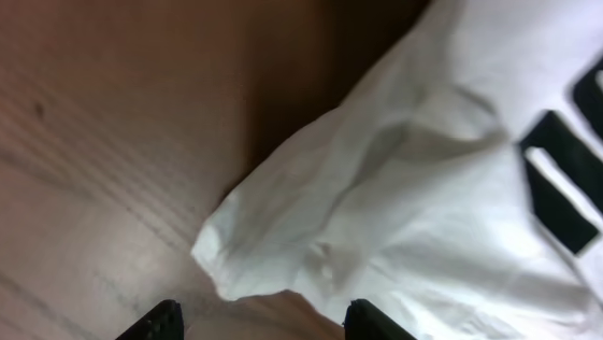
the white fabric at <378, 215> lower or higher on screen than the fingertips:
higher
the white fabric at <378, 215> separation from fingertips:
10 cm
